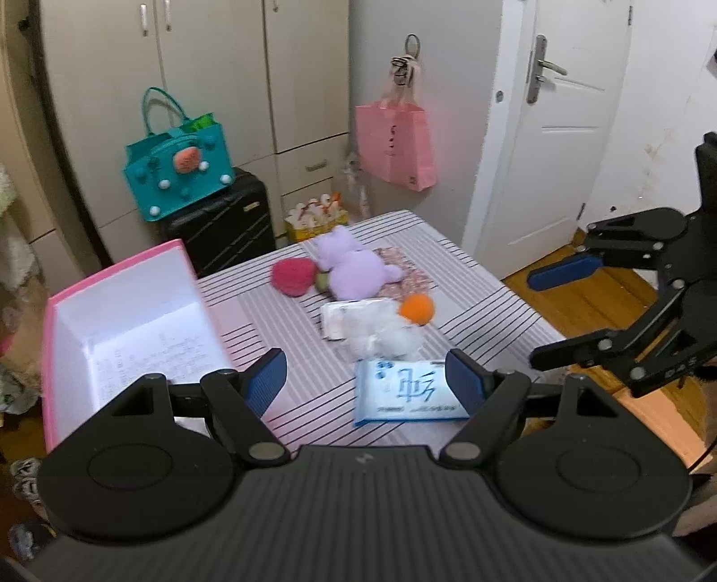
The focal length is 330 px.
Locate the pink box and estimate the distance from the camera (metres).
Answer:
(121, 269), 0.334 metres

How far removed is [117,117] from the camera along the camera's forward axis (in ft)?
2.274

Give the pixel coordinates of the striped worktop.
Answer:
(471, 287)

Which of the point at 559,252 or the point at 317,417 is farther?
the point at 559,252

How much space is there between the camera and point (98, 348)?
0.351m

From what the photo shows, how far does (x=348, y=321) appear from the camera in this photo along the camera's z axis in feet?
1.242

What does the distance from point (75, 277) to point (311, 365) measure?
1.155 meters

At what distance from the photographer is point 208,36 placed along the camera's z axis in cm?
73.6

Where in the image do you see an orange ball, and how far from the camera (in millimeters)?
(417, 309), 398 millimeters

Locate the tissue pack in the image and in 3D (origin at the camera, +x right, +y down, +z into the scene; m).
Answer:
(406,394), at (0.046, 0.124, 0.332)

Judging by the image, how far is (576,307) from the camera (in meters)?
1.318

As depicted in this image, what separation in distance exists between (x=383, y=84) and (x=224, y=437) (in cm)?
122.6

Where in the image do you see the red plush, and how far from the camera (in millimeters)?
[291, 278], 439 millimeters

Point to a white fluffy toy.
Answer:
[386,334]

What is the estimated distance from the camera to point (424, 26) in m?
0.794

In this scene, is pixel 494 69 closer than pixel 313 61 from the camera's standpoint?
Yes

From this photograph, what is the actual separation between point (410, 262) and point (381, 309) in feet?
0.407

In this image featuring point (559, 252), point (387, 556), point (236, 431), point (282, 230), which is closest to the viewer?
point (387, 556)

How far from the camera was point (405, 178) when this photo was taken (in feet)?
3.461

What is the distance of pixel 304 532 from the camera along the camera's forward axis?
3.7 cm

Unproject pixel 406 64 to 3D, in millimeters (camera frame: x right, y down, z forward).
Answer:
(137, -654, 877)

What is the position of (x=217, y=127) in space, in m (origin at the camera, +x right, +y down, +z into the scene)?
(-0.390, -0.403, 0.782)

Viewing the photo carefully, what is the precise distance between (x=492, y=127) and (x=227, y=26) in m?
0.852
